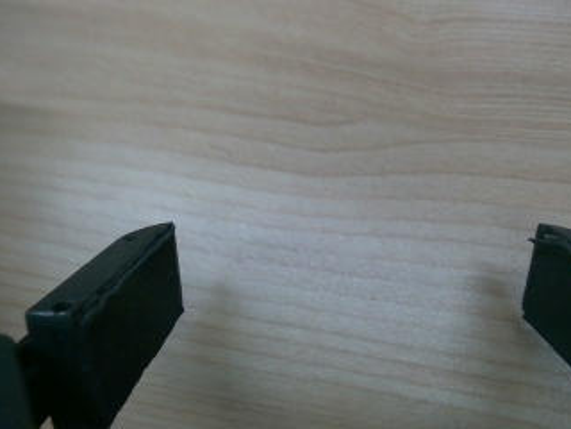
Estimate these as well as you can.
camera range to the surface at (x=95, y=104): 14.2 cm
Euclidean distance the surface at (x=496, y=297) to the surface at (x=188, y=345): 8.4 cm
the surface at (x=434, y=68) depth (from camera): 12.8 cm
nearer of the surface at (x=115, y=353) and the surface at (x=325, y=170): The surface at (x=115, y=353)
